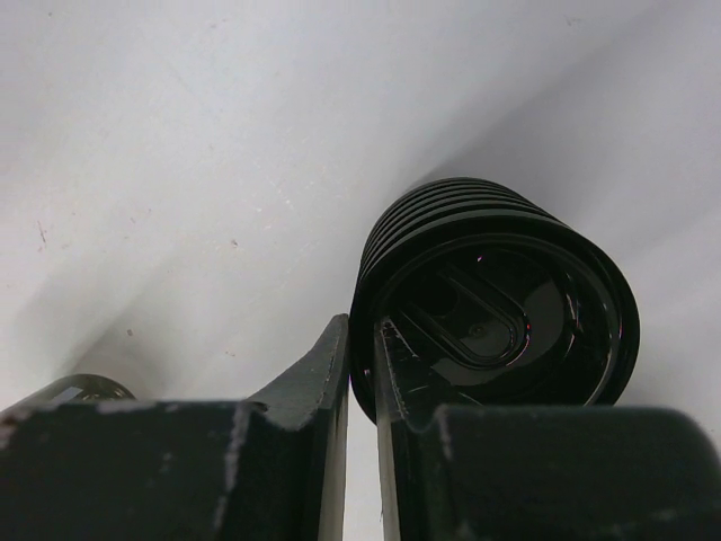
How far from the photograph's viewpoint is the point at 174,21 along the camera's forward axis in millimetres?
197

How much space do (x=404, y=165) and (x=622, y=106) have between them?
9.9 centimetres

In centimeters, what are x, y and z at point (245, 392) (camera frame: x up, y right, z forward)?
(-7.0, -7.1, 25.8)

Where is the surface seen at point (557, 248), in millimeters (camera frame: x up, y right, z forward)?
(7, 56, 129)

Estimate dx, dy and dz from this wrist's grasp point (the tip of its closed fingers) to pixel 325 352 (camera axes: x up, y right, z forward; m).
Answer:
(-0.003, -0.009, -0.042)

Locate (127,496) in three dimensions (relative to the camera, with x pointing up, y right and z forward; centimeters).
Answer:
(-1.5, -1.6, 3.0)

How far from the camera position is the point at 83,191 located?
22.7 centimetres

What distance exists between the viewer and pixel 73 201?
230mm

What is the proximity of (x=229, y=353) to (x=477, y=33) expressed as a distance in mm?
205

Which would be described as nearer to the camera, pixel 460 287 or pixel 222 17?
pixel 460 287

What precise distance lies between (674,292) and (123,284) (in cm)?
28.9

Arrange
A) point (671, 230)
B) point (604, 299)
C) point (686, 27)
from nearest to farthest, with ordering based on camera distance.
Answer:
point (604, 299), point (686, 27), point (671, 230)

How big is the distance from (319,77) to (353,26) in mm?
26

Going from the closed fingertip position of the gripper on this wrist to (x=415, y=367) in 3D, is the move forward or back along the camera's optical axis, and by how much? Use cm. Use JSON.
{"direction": "back", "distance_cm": 5.2}

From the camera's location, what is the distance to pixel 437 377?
0.092 m

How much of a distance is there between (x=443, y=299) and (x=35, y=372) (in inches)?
10.32

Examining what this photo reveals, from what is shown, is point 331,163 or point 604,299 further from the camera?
point 331,163

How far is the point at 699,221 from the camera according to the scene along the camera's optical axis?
0.672ft

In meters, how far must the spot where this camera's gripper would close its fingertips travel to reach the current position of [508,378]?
0.058

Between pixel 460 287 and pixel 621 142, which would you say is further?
pixel 621 142

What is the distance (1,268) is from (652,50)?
34.6 cm

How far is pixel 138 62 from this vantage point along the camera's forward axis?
8.04 inches

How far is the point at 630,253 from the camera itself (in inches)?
8.35

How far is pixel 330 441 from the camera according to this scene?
0.263ft

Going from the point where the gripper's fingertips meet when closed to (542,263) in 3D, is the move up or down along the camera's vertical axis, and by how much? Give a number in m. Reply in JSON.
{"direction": "up", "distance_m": 0.020}

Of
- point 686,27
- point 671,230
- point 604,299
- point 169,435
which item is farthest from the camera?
point 671,230

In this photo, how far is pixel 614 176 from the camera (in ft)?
0.662
